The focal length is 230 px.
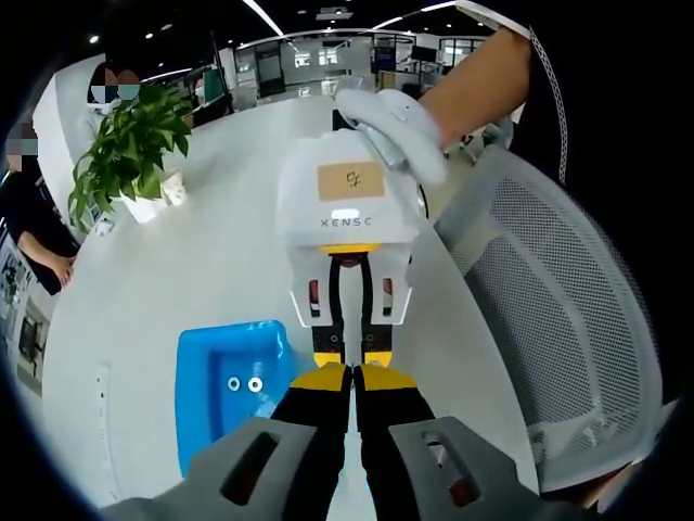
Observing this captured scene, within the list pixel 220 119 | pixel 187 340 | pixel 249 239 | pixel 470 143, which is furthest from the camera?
pixel 470 143

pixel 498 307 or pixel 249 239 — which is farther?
pixel 249 239

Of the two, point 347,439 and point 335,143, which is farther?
point 347,439

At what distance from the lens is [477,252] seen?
295mm

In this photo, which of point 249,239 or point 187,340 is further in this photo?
point 249,239

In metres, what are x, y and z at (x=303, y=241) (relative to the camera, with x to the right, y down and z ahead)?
(-0.020, -0.008, 0.091)

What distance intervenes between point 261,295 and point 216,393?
0.14m

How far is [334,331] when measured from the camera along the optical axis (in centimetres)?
16.0

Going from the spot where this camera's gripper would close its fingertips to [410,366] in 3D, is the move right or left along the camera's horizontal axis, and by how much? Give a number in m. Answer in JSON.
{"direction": "right", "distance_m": 0.057}

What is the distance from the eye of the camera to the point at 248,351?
0.22 meters

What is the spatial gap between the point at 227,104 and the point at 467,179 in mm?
1696

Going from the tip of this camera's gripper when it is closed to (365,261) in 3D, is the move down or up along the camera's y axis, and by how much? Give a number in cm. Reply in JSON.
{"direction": "up", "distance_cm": 5.8}

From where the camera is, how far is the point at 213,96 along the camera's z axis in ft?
3.27

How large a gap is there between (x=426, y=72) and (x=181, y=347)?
5332mm

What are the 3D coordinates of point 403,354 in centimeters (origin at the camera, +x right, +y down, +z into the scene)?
(5.5, 9.7, 22.0)

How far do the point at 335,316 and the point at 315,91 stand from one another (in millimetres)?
5117

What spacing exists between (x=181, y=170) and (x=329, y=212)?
0.82 m

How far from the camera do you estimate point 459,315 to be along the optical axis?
244mm

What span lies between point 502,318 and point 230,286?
367 mm

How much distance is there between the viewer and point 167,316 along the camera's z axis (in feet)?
0.81

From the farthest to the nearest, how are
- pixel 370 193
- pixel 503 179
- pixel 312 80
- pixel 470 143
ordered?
pixel 312 80, pixel 470 143, pixel 503 179, pixel 370 193

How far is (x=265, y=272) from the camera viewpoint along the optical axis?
0.966 ft

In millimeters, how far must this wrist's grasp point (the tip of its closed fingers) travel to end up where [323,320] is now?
52

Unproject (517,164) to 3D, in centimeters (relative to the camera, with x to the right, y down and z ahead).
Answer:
(20.9, -12.1, 21.3)

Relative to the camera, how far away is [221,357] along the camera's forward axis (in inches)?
8.40

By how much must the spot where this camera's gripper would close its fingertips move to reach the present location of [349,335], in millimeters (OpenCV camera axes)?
(-5, 22, 121)

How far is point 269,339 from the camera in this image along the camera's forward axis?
0.666ft
